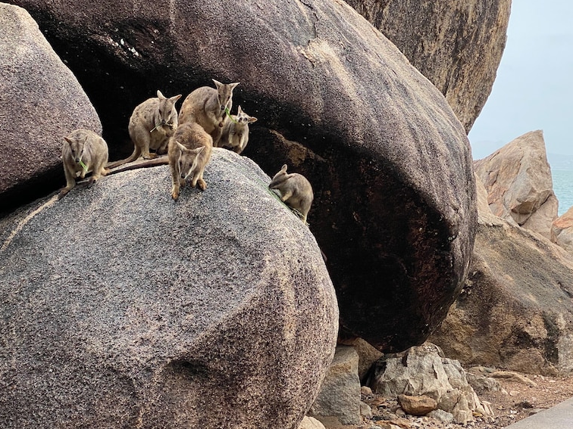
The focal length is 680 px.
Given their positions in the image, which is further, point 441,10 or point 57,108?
point 441,10

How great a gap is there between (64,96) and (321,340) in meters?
2.74

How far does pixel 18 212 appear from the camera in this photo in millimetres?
5108

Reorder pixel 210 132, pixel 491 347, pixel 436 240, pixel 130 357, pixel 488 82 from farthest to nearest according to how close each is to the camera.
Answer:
pixel 488 82 > pixel 491 347 > pixel 436 240 > pixel 210 132 > pixel 130 357

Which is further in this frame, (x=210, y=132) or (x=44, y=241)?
(x=210, y=132)

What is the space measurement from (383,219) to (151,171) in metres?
2.99

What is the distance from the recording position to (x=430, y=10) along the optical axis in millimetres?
11383

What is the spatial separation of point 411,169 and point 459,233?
1.16 m

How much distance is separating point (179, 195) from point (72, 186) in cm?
97

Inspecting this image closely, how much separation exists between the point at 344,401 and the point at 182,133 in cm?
490

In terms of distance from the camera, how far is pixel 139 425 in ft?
13.2

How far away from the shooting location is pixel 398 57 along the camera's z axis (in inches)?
346

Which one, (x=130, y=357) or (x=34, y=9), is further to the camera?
(x=34, y=9)

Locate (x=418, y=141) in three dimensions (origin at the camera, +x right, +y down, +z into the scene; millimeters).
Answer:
(1417, -787, 7253)

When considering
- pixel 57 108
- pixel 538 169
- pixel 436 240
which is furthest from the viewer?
pixel 538 169

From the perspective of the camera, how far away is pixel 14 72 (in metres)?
5.04

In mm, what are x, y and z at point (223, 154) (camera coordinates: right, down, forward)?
(-496, -475, 5381)

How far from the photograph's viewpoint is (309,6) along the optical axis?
726 cm

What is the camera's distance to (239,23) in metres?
6.34

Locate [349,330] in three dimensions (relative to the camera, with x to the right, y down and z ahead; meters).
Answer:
(0.81, 1.51, 8.79)

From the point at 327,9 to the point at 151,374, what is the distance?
496 centimetres

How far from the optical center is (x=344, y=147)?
6.72 meters

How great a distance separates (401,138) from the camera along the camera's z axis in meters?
7.03
